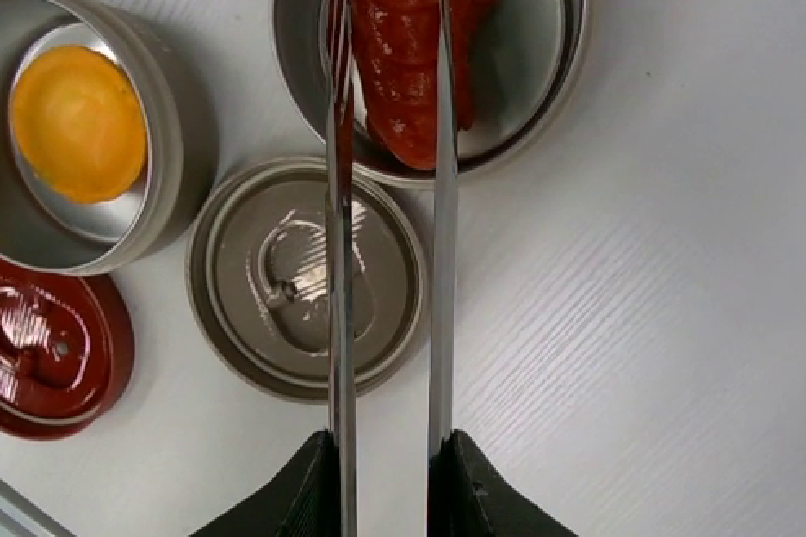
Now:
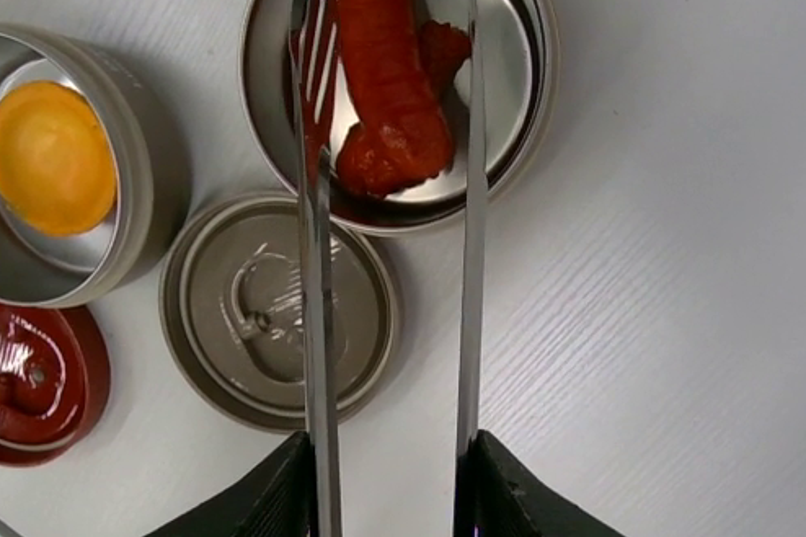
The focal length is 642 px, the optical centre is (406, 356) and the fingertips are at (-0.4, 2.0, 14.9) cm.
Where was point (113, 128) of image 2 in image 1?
[145, 92]
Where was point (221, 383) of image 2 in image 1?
[246, 353]
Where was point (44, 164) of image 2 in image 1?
[72, 130]
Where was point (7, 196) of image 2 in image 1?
[34, 163]
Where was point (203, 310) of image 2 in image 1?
[229, 279]
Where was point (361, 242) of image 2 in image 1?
[391, 209]
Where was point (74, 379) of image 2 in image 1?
[98, 351]
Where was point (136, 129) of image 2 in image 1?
[166, 94]
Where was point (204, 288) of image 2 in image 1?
[231, 256]
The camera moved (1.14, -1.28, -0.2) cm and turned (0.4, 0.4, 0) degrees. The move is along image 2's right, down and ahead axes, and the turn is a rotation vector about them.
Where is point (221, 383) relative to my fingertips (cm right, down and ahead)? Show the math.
Match in image 1: (246, 353)
Lens distortion: small
With the camera's turn undone = (246, 353) rotated by (-0.4, -0.4, 0) degrees = (241, 357)
Disparity in y = 357 − 383 = -26 px
Pixels from centre = 357 − 356 = 1 px
Depth = (focal length × move down − pixels from centre × move ahead) / disparity = (642 × (-1.28) − 1 × (-0.2)) / (-26) = (-821.76 − (-0.2)) / (-26) = -821.56 / (-26) = 31.6 cm
Right of the camera = (x − centre x) × depth / focal length = (221 − 406) × 31.6 / 642 = -9.1 cm
Down from the camera = (y − centre y) × depth / focal length = (383 − 356) × 31.6 / 642 = 1.3 cm
Offset = (right, down, depth) − fingertips = (-9.1, 1.3, 31.6) − (-0.4, 2.0, 14.9) = (-8.7, -0.7, 16.7) cm
Between the fingers? no
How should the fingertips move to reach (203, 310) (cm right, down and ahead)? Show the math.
Match in image 1: (229, 279)
Lens distortion: small
With the camera's turn undone = (229, 279) rotated by (-0.4, -0.4, 0) degrees = (224, 283)
Disparity in y = 283 − 310 = -27 px
Pixels from centre = 283 − 356 = -73 px
Depth = (focal length × move down − pixels from centre × move ahead) / disparity = (642 × (-1.28) − (-73) × (-0.2)) / (-27) = (-821.76 − 14.6) / (-27) = -836.36 / (-27) = 31.0 cm
Right of the camera = (x − centre x) × depth / focal length = (203 − 406) × 31.0 / 642 = -9.8 cm
Down from the camera = (y − centre y) × depth / focal length = (310 − 356) × 31.0 / 642 = -2.2 cm
Offset = (right, down, depth) − fingertips = (-9.8, -2.2, 31.0) − (-0.4, 2.0, 14.9) = (-9.4, -4.2, 16.1) cm
Between the fingers? no
